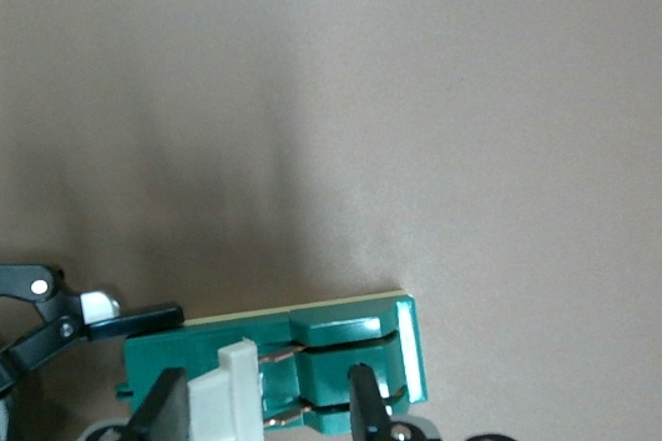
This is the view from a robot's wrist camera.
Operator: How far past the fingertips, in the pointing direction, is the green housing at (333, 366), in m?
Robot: 0.010 m
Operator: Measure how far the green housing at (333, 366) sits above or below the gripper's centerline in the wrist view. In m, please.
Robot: Up by 0.007 m
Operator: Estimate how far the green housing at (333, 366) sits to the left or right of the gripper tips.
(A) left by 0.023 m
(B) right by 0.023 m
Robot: B
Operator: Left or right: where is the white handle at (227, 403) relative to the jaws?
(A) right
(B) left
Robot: B
